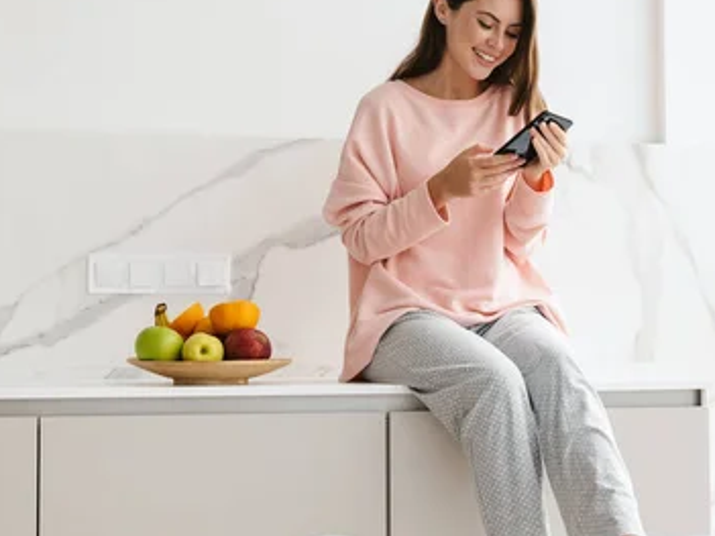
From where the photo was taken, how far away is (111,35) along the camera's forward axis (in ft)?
10.0

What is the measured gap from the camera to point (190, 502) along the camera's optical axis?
2382 millimetres

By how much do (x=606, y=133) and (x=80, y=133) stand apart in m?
1.15

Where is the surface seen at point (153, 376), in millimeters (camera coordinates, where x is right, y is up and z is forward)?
(-424, -226, 3004)

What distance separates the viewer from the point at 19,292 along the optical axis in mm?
2946

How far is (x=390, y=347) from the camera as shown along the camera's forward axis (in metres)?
2.53

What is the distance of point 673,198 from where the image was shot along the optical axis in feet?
10.4

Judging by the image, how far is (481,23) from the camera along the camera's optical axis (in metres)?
2.67

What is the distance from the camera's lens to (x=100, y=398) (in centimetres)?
241

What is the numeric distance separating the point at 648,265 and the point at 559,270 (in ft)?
0.69

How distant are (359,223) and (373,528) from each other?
577 millimetres

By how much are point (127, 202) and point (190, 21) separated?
42 cm

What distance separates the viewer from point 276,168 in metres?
3.03

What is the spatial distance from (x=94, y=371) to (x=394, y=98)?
0.84 meters

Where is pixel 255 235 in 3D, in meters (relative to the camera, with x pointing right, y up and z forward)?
(-0.21, 0.07, 3.02)

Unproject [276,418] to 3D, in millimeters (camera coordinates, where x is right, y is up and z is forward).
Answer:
(-137, -255, 2420)

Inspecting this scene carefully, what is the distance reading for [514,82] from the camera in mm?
2759

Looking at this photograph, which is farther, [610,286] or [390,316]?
[610,286]

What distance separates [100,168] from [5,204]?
205mm

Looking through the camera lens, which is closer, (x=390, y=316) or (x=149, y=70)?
(x=390, y=316)
